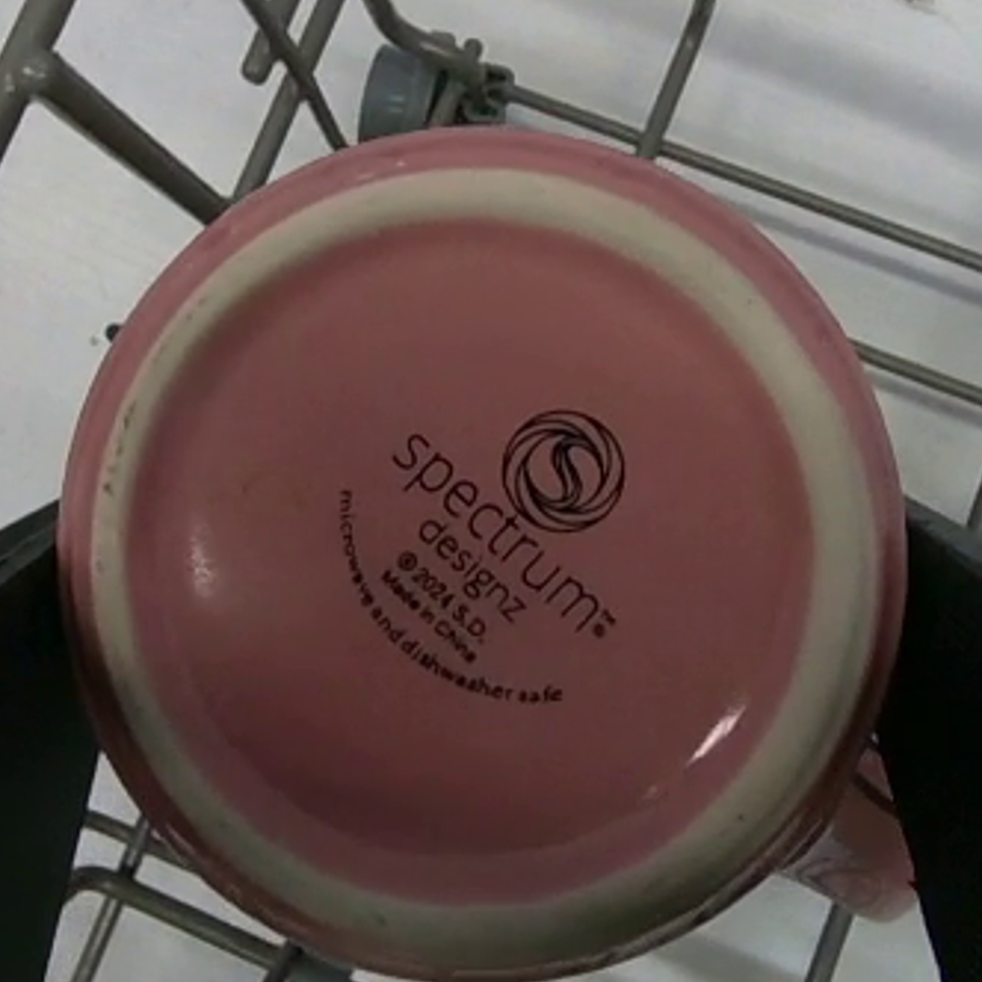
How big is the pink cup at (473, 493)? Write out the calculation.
Actual size ≈ 7.8 cm
Opposite edges: (411, 138), (558, 971)
Apparent size = √((558 − 411)² + (971 − 138)²) = 846 px
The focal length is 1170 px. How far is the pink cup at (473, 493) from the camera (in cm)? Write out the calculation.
Depth = focal length × actual size ÷ apparent size = 1170 × 7.8 ÷ 846 = 10.8 cm
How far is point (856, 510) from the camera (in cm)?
10.8
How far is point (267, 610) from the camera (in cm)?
11.0
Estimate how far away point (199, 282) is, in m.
0.11
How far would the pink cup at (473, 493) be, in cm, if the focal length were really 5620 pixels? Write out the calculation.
Depth = focal length × actual size ÷ apparent size = 5620 × 7.8 ÷ 846 = 51.8 cm
